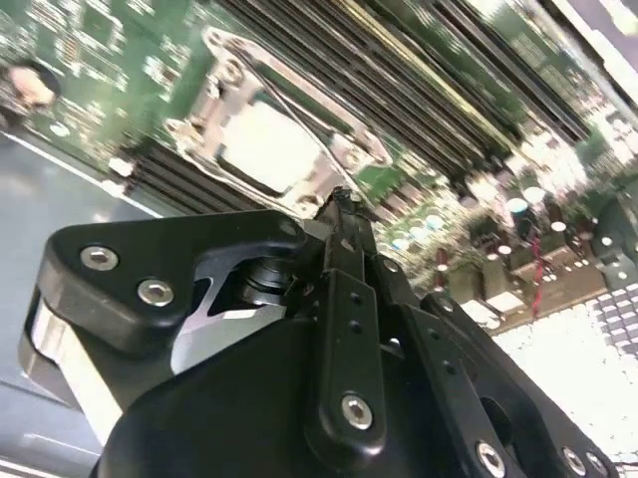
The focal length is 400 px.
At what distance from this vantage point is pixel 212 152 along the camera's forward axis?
0.671 feet

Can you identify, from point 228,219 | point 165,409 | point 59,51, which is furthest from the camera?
point 59,51

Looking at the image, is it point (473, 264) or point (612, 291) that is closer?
point (612, 291)

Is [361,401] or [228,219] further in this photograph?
[228,219]

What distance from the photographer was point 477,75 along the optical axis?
0.160 m

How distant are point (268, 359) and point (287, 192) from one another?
0.151 m

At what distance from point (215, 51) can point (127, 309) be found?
0.458 feet

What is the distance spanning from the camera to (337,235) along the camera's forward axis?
0.124 m

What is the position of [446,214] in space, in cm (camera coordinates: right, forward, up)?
(7.1, 21.6, 1.2)

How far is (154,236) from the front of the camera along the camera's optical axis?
82 mm

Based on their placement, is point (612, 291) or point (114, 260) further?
point (612, 291)

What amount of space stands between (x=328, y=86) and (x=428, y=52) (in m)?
0.043

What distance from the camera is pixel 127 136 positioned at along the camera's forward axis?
0.703 feet

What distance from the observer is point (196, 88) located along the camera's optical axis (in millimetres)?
186

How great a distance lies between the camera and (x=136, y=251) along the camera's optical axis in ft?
0.251

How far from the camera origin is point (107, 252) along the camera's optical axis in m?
0.073

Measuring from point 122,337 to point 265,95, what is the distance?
0.446ft

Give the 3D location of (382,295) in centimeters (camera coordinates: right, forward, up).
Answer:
(1.8, 10.8, -1.6)

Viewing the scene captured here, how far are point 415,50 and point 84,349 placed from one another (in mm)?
151

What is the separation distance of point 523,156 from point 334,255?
11.7cm

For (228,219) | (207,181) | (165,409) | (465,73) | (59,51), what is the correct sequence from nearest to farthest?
(165,409)
(228,219)
(465,73)
(59,51)
(207,181)

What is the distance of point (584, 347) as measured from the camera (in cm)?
18.8

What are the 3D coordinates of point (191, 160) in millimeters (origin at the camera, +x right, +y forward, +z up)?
(-67, 213, 41)
